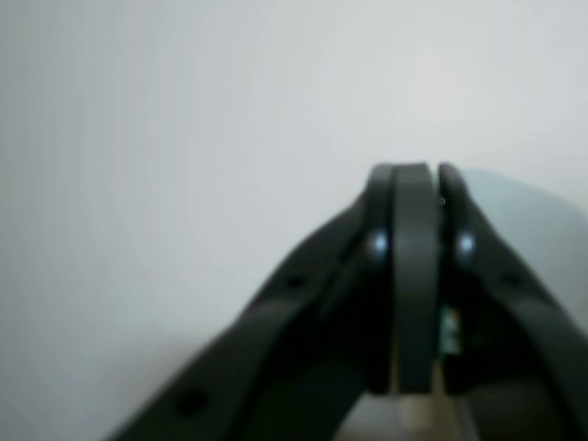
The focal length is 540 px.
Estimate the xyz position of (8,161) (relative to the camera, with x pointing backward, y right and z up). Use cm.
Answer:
(-23.0, -10.4, 2.2)

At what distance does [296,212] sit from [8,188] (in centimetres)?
13.0

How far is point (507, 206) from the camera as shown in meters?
0.122

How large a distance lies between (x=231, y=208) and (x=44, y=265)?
95 mm

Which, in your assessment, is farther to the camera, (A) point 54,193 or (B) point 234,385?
(A) point 54,193

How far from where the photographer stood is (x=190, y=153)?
178 mm

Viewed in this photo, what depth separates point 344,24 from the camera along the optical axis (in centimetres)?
14.0

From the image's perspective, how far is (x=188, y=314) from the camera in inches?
7.47

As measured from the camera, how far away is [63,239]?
219 mm

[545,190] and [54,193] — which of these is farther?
[54,193]

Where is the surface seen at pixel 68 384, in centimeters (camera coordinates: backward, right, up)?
(-23.3, -8.5, -6.4)

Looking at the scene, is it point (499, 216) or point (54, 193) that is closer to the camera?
point (499, 216)

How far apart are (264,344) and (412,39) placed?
0.088 meters

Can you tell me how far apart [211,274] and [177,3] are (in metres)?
0.082

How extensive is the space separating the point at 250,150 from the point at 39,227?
10.4 cm

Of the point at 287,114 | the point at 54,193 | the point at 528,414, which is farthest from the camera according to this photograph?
the point at 54,193

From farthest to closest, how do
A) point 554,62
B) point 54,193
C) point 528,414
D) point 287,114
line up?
1. point 54,193
2. point 287,114
3. point 554,62
4. point 528,414

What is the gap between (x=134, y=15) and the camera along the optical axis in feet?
0.595

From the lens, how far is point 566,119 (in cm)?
11.1

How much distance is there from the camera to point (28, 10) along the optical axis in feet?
0.683

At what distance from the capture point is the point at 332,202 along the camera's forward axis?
15.1 centimetres

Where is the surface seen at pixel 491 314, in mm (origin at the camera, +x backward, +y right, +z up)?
(-80, 30, -15)

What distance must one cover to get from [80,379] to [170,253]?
0.244 feet
